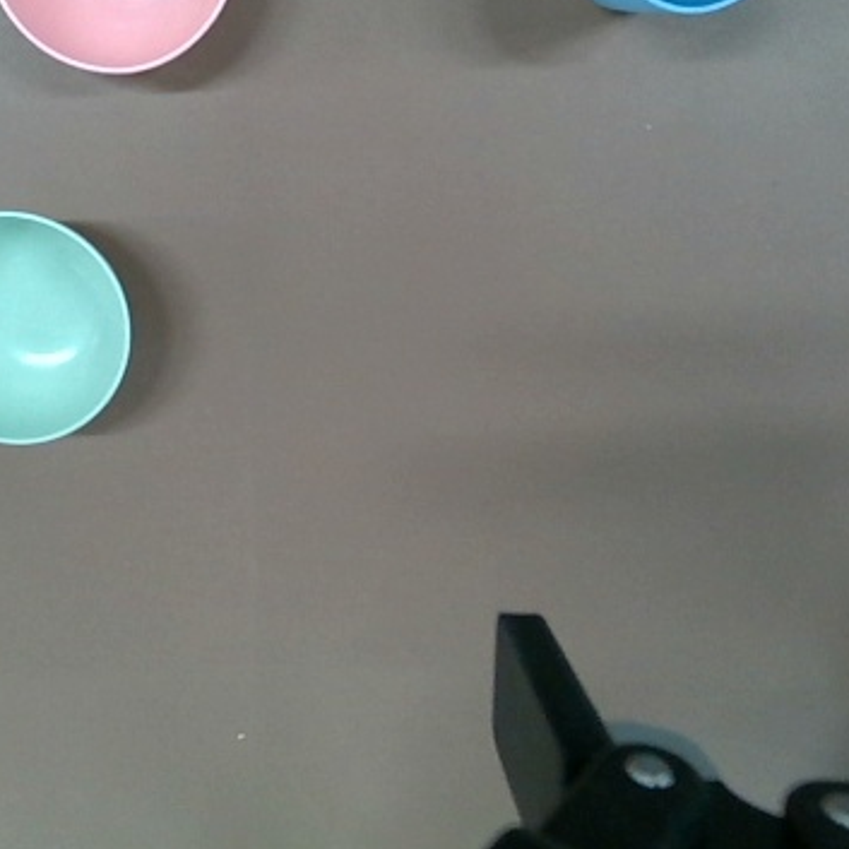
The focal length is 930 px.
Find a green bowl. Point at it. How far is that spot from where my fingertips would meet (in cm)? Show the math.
Where the fingertips would meet: pixel (231, 633), depth ≈ 16.4 cm
Green bowl: pixel (10, 304), depth ≈ 57.8 cm
Ahead = object depth − fingertip depth = 57.8 − 16.4 = 41.4 cm
Right of the fingertips ≈ -16.4 cm
Down from the fingertips ≈ -5.4 cm
Straight-line distance = √(ahead² + right² + down²) = √(41.4² + (-16.4)² + (-5.4)²) = 44.9 cm
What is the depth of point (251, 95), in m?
0.554
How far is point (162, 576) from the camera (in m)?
0.608
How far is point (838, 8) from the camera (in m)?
0.535
